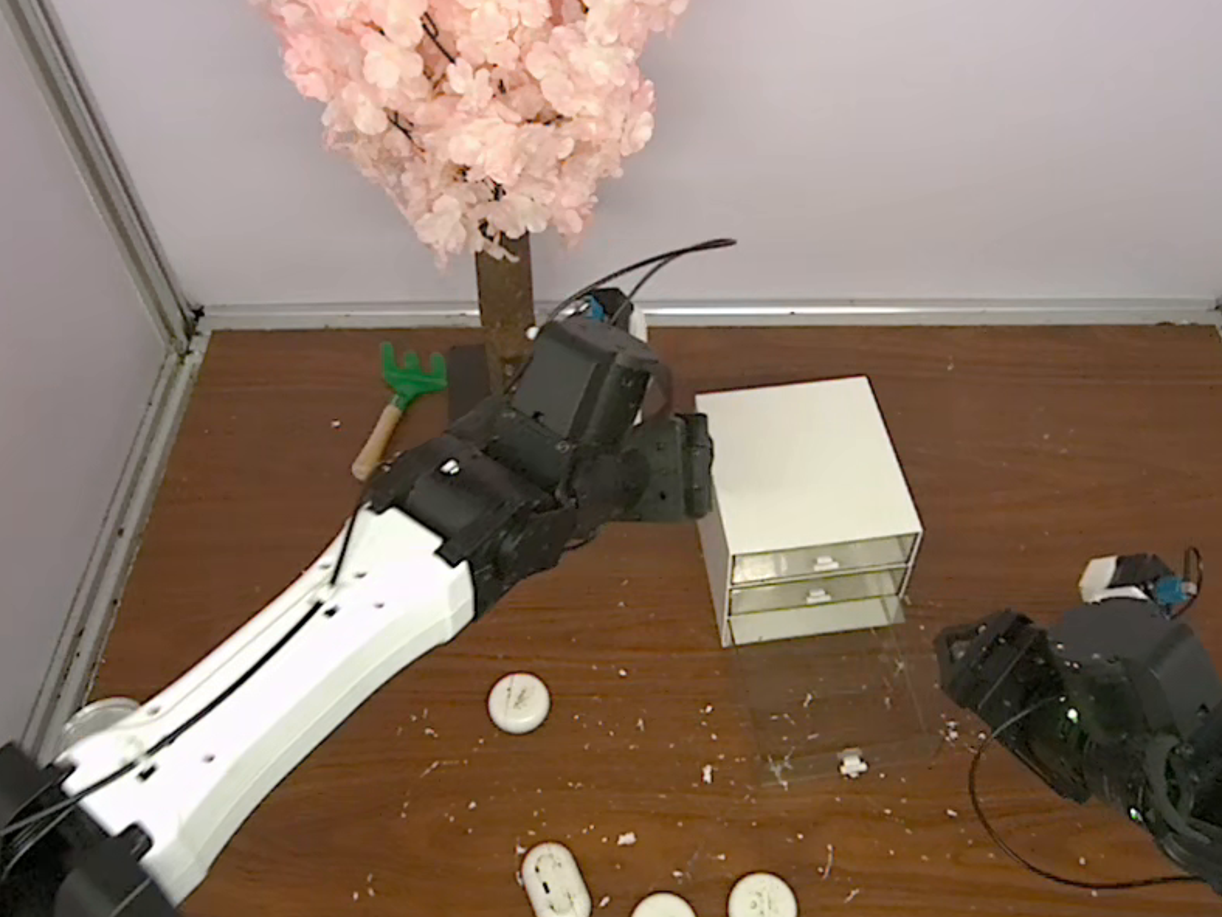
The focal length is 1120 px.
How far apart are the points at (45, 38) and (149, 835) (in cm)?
81.4
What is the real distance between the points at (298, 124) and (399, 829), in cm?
54.4
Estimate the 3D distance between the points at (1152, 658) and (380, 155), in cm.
64.7
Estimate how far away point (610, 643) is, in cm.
98.7
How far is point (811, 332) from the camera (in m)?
1.254
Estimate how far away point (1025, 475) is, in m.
1.107
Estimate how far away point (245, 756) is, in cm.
45.3
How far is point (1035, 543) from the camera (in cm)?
105.2
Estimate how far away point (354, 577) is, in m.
0.512
